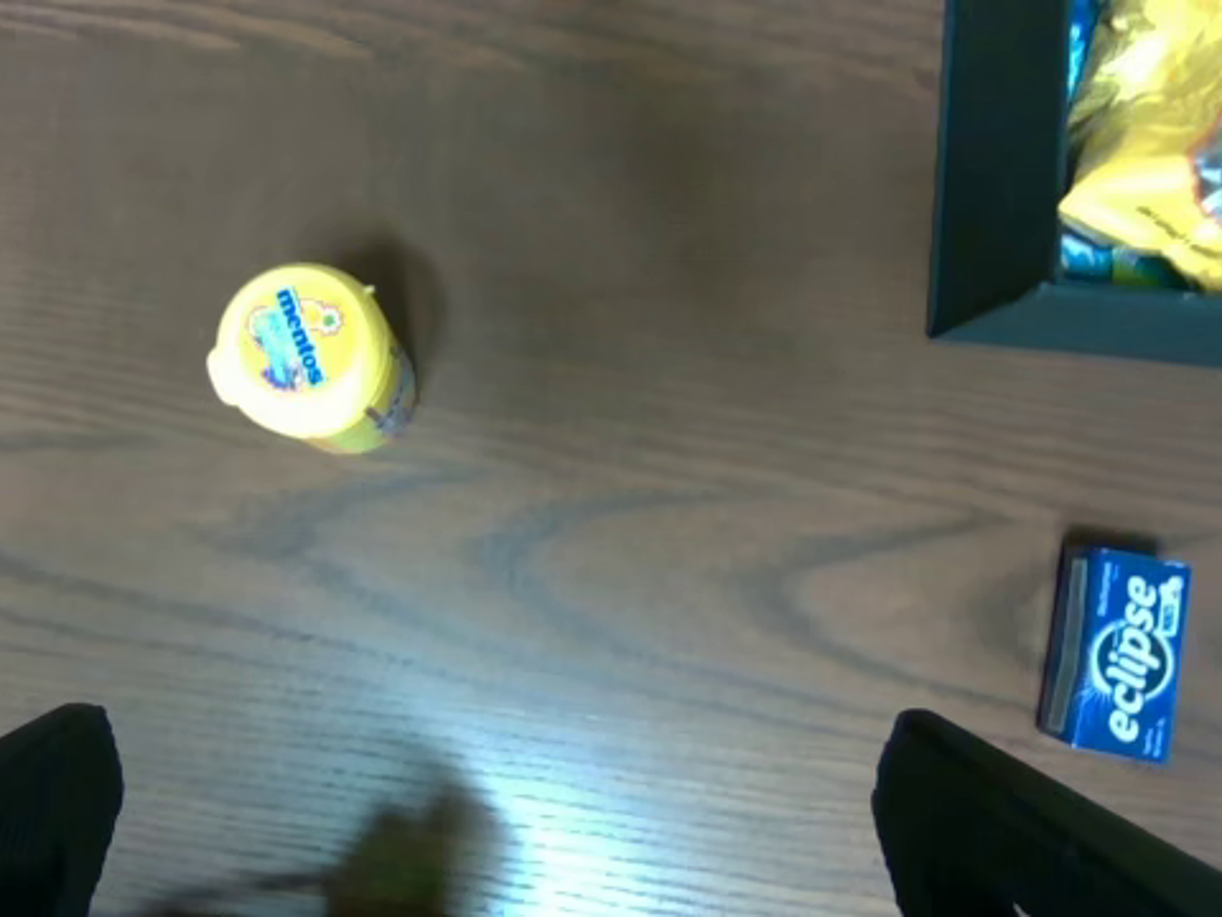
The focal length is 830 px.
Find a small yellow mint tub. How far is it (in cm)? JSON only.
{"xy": [311, 370], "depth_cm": 26.1}
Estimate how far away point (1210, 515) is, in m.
0.34
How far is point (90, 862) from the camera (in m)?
0.09
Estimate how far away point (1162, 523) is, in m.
0.34
